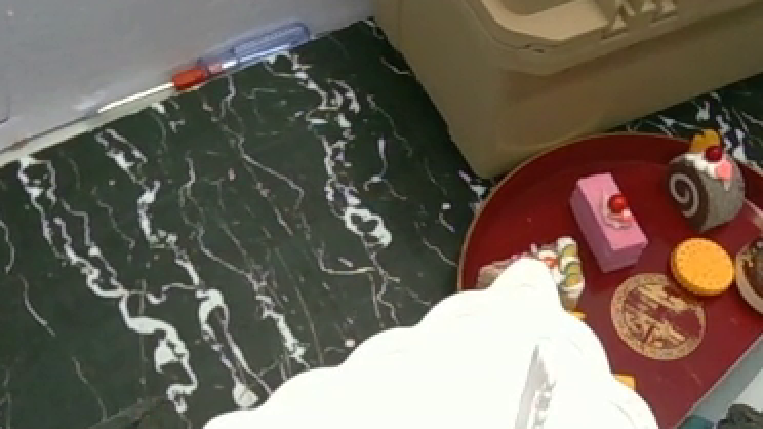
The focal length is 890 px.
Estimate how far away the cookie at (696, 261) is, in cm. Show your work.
Real span ≈ 4.9 cm
Opposite edges: (678, 244), (725, 290)
Span in pixels = √((725 − 678)² + (290 − 244)²) = 66 px
Depth = focal length × real span ÷ span in pixels = 890 × 4.9 ÷ 66 = 66.1 cm
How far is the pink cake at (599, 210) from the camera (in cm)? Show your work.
Real span ≈ 7.3 cm
Opposite edges: (582, 179), (629, 265)
Span in pixels = √((629 − 582)² + (265 − 179)²) = 98 px
Depth = focal length × real span ÷ span in pixels = 890 × 7.3 ÷ 98 = 66.3 cm
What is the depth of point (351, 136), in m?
0.701
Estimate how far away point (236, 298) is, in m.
0.623
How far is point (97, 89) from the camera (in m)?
0.683
